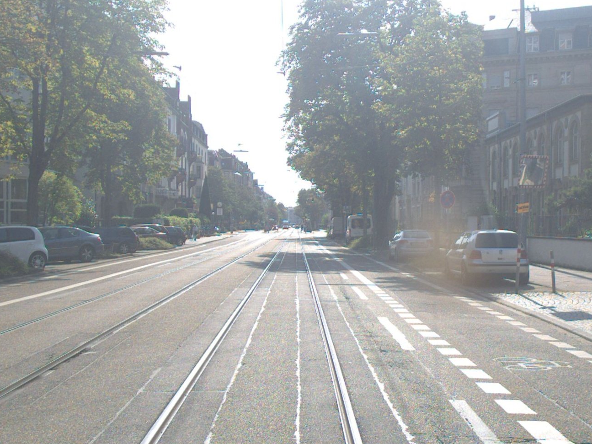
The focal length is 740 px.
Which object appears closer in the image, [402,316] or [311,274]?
[402,316]

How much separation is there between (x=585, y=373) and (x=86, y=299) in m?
10.5

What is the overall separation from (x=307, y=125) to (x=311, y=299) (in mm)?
37276

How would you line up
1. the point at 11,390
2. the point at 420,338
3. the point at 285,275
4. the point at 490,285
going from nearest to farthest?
the point at 11,390 < the point at 420,338 < the point at 490,285 < the point at 285,275

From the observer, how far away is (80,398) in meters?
6.55

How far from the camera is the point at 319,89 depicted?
130 ft

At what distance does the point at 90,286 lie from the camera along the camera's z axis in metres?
18.8

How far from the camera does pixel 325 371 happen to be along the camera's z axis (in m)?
7.62

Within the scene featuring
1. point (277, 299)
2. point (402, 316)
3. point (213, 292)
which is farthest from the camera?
point (213, 292)

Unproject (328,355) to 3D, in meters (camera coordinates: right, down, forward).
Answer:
(0.38, 1.48, 8.59)

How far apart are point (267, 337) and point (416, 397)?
3.59m

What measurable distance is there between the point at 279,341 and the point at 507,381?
3.18 metres

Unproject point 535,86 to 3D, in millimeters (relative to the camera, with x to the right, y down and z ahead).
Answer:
(21665, -11761, 65418)

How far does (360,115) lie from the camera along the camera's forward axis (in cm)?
4486

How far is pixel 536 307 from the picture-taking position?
1383 centimetres

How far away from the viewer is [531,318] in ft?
41.7

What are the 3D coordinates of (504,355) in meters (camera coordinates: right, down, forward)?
(2.52, 1.54, 8.76)

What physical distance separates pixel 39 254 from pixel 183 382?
19.3m

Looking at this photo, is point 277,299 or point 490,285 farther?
point 490,285

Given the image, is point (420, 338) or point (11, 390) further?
point (420, 338)

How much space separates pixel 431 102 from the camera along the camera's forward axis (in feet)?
88.0

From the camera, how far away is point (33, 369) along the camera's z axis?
791cm

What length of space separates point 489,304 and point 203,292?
6197 mm
